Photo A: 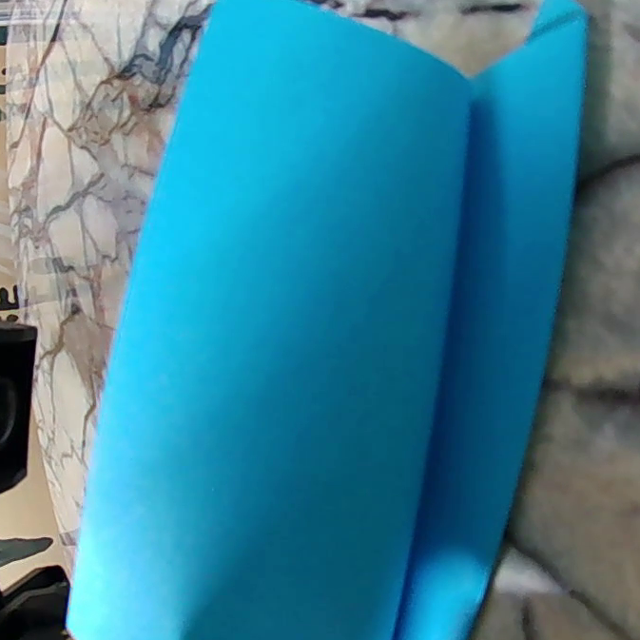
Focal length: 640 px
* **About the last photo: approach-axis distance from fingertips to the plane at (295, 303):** 1.0 centimeters
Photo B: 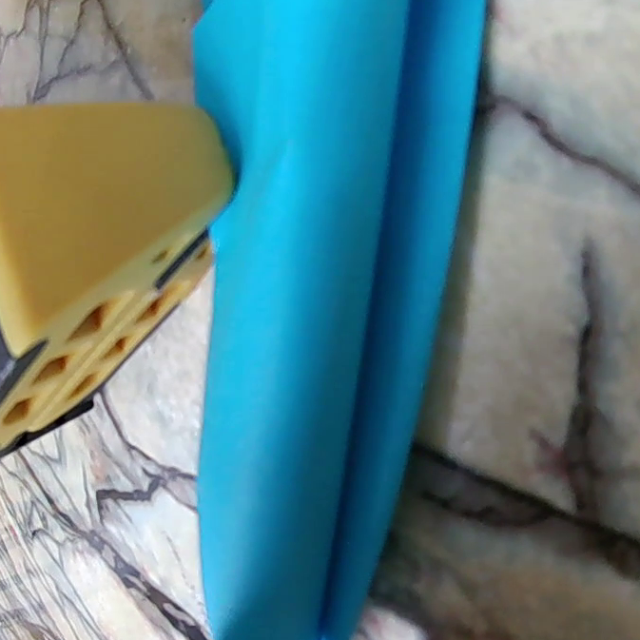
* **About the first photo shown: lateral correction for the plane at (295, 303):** 0.5 centimeters to the left
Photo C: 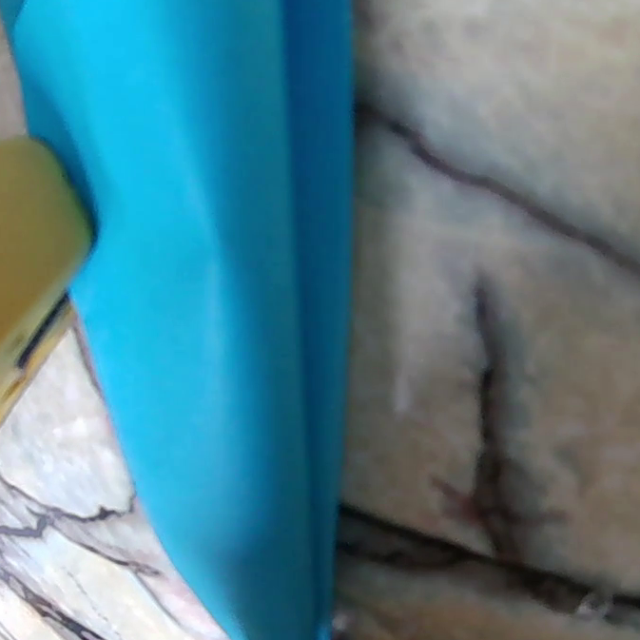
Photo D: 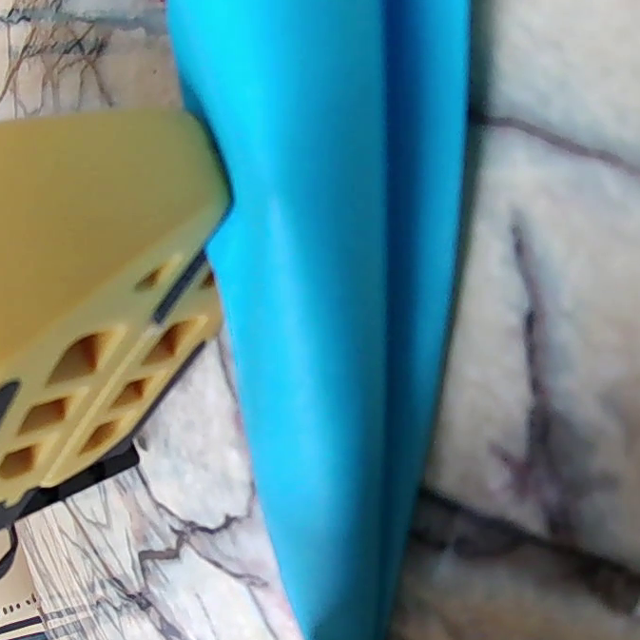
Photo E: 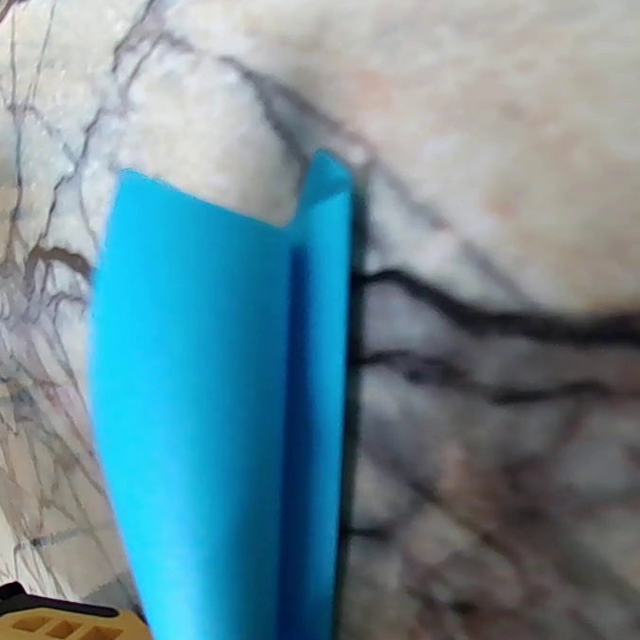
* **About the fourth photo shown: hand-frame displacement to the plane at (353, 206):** 0.2 centimeters to the right, 6.6 centimeters up and 0.4 centimeters forward
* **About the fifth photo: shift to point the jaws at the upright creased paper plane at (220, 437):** 1.4 centimeters to the left and 3.7 centimeters up
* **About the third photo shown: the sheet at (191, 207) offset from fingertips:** 1.4 centimeters to the left, 6.7 centimeters up and 0.1 centimeters forward
